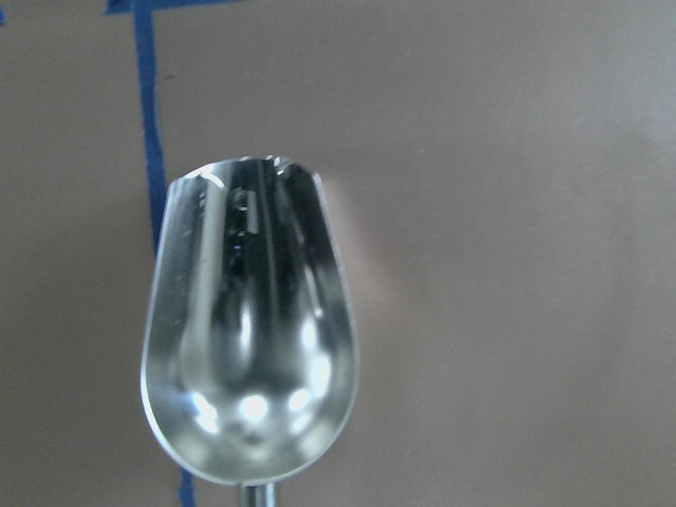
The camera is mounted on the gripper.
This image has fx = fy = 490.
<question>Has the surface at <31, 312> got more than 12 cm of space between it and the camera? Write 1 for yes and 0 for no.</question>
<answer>1</answer>
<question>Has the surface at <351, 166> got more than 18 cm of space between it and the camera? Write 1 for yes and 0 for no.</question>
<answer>1</answer>
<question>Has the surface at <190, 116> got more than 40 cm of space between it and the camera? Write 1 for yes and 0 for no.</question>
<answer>0</answer>
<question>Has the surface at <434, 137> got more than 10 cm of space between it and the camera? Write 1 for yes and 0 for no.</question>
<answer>1</answer>
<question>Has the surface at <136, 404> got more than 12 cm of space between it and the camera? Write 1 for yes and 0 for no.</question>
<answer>1</answer>
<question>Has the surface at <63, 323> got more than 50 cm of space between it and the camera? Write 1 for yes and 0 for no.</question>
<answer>0</answer>
